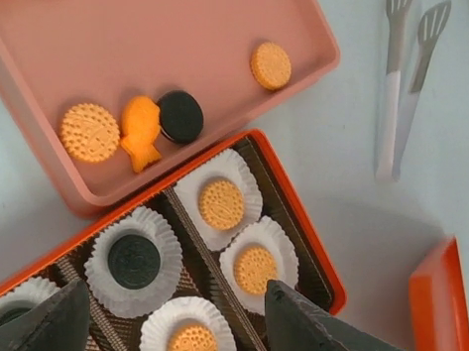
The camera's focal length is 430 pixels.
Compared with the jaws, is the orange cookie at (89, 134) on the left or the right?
left
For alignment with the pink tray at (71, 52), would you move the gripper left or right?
left
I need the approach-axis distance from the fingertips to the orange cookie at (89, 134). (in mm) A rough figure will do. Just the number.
199
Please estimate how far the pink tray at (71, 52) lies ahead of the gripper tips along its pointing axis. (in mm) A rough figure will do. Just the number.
262
